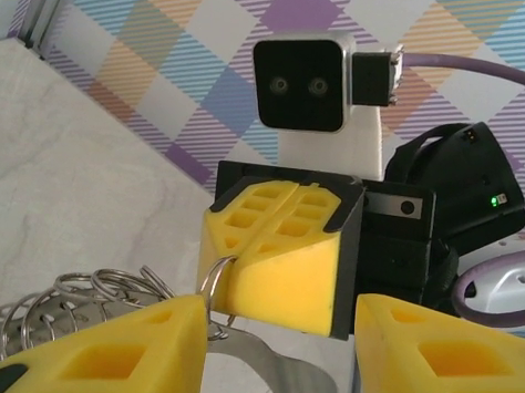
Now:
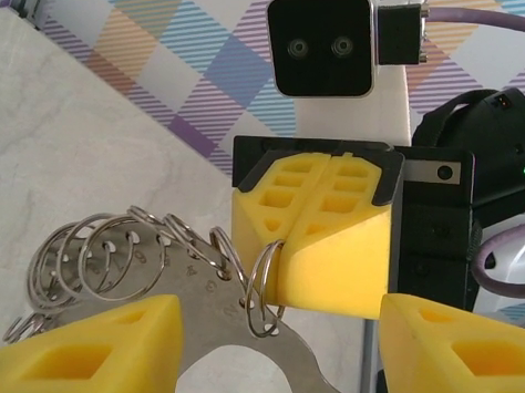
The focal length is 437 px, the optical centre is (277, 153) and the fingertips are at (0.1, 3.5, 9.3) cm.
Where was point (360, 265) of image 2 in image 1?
[307, 285]
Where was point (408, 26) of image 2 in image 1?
[378, 71]
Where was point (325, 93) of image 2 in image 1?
[302, 127]
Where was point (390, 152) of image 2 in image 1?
[353, 185]
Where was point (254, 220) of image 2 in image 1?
[216, 238]
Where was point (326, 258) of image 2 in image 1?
[272, 275]
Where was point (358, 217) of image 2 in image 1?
[307, 241]
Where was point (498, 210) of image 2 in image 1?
[472, 239]
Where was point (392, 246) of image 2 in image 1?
[340, 270]
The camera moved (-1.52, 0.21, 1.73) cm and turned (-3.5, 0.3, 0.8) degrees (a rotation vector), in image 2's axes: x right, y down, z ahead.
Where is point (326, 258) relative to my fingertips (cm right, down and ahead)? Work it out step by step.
In image 1: (272, 275)
Lens distortion: small
With the camera's turn undone = (272, 275) rotated by (3.5, -0.3, -0.8) degrees = (271, 247)
Shift in x = 271 − 326 = -55 px
Pixels from centre = 271 − 277 = -6 px
Depth = (focal length × move right − pixels from centre × move ahead) / shift = (437 × (-1.52) − (-6) × 1.73) / (-55) = (-664.24 − (-10.38)) / (-55) = -653.86 / (-55) = 11.9 cm
Right of the camera = (x − centre x) × depth / focal length = (326 − 277) × 11.9 / 437 = 1.3 cm
Down from the camera = (y − centre y) × depth / focal length = (258 − 153) × 11.9 / 437 = 2.9 cm
Offset = (right, down, depth) − fingertips = (1.3, 2.9, 11.9) − (0.1, 3.5, 9.3) = (1.2, -0.6, 2.6) cm
Would closing now pinch that exact spot? no
